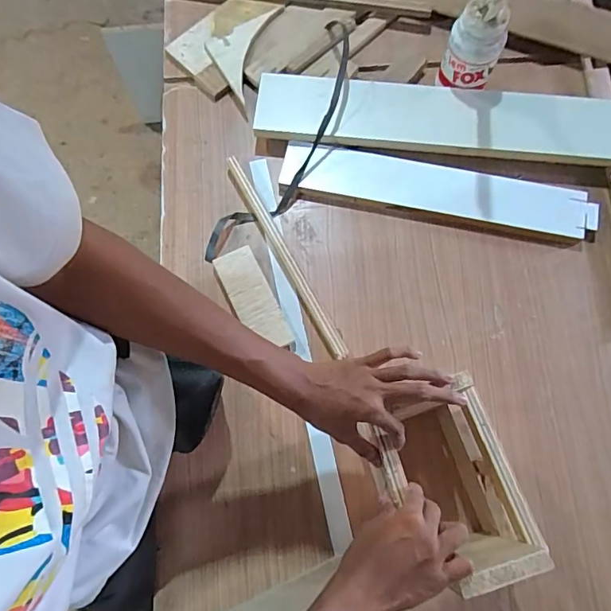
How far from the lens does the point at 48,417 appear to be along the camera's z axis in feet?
1.018

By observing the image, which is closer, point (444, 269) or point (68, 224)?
point (68, 224)

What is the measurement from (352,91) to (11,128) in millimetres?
586

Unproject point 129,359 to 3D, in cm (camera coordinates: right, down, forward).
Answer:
(-16.8, 5.3, 44.2)

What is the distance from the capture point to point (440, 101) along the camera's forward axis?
2.516 ft

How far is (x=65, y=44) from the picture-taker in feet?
5.902

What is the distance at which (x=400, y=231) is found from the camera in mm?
729

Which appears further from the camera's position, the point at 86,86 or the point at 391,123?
the point at 86,86

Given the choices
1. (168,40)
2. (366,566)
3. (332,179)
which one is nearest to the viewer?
(366,566)

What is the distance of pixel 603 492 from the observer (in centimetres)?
60.6

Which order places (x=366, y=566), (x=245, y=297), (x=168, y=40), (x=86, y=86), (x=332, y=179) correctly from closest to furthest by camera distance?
1. (x=366, y=566)
2. (x=245, y=297)
3. (x=332, y=179)
4. (x=168, y=40)
5. (x=86, y=86)

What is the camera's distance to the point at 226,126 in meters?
0.792

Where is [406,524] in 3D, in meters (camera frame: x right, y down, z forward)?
(0.092, 0.201, 0.415)

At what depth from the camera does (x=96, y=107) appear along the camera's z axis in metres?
1.769

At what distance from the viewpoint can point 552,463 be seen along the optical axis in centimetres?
61.4

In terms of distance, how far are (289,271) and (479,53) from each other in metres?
0.413

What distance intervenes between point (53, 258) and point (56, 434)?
120mm

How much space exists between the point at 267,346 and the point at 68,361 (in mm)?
185

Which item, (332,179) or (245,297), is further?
(332,179)

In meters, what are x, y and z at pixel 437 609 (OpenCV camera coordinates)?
(0.164, 0.382, 0.562)

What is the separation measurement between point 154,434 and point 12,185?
0.894 feet

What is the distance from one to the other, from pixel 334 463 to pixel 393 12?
29.46 inches

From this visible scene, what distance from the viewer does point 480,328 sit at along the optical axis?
2.234ft
